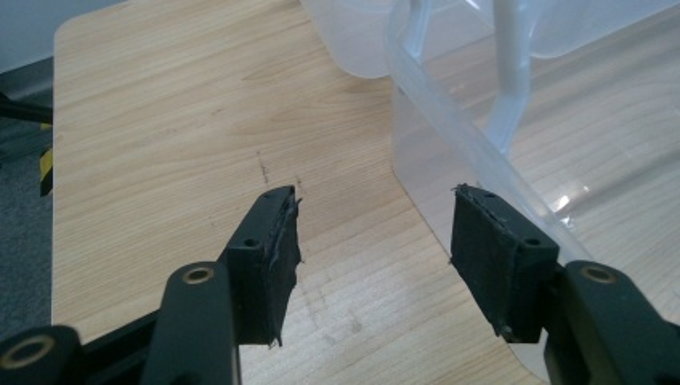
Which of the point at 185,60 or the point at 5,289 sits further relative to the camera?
the point at 5,289

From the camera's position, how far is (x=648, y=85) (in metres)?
0.255

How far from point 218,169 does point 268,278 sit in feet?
0.638

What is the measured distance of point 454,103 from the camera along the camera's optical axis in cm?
13.0

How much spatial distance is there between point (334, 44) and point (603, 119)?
0.213m

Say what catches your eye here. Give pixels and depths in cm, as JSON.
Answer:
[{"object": "box wall", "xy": [448, 137], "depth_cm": 13.5}]

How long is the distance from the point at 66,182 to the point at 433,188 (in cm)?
26.6

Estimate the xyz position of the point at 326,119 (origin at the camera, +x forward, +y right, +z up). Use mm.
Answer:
(267, -11, 55)

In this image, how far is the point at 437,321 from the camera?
0.189 metres

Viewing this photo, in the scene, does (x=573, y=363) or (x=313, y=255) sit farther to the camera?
(x=313, y=255)

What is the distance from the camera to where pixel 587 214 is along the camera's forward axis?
21.0 cm

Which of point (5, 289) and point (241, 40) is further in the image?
point (5, 289)

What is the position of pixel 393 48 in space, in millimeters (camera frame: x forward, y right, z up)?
(152, 23, 62)

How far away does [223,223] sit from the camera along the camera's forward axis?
231 millimetres

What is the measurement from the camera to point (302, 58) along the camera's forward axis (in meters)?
0.303

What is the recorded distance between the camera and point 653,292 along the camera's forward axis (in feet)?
0.608

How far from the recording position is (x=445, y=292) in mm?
196

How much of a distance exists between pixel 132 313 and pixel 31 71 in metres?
1.457
